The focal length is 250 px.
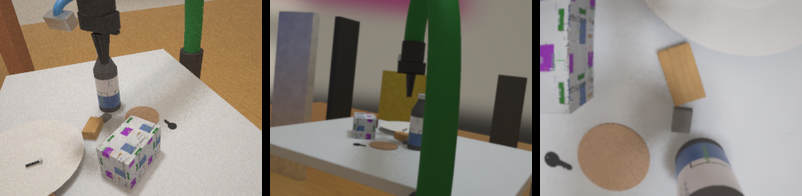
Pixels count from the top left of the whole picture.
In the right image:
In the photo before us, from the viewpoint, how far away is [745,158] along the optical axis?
275 millimetres

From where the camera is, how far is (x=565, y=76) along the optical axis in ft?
0.61

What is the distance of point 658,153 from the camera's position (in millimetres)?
273

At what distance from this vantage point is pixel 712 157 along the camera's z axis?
22.1cm

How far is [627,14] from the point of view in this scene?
0.24m

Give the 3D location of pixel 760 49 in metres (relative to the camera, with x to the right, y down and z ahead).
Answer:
(0.088, -0.051, 0.231)

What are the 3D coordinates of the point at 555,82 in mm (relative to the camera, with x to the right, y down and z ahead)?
(-95, -16, 187)

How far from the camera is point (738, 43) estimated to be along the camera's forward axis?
0.761ft

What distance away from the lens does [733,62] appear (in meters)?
0.25

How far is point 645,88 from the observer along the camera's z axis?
258mm
